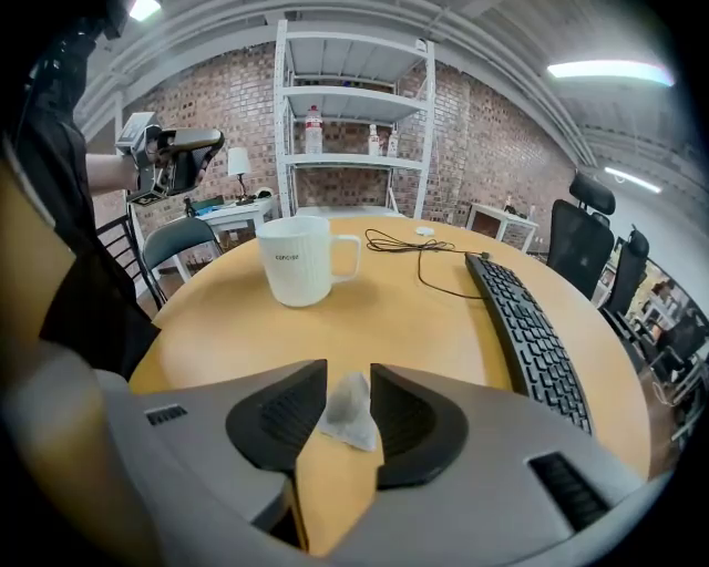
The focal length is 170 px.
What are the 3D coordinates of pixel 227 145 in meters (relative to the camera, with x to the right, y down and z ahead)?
(-1.156, -1.267, 1.066)

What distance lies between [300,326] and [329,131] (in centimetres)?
169.6

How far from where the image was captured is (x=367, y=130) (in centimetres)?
119.4

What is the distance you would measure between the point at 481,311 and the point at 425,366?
13.5 centimetres

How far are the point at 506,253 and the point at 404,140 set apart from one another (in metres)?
1.553

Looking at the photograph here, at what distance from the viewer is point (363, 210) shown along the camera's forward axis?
139.6 cm

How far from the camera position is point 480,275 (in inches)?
9.61

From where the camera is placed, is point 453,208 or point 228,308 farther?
point 453,208

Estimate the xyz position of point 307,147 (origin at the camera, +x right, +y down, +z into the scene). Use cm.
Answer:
(-27.8, -82.7, 84.7)

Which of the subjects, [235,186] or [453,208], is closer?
[235,186]

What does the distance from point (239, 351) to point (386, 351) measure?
156mm

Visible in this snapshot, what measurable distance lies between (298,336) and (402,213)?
6.068ft

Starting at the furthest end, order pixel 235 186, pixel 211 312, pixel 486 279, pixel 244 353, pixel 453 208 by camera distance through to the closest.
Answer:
pixel 453 208
pixel 235 186
pixel 486 279
pixel 211 312
pixel 244 353

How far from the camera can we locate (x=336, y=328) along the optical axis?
0.617ft

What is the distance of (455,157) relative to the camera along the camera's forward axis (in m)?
1.401

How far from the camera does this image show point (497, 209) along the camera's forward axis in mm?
1617

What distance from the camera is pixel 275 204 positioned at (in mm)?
1256

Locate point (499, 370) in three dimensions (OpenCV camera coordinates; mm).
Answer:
(159, 96, 135)

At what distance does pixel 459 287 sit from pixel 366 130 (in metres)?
1.665

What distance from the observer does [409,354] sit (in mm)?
160

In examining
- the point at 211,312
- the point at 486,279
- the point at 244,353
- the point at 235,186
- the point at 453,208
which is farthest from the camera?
the point at 453,208

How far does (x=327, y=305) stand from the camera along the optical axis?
218mm

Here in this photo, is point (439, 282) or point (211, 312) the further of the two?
point (439, 282)
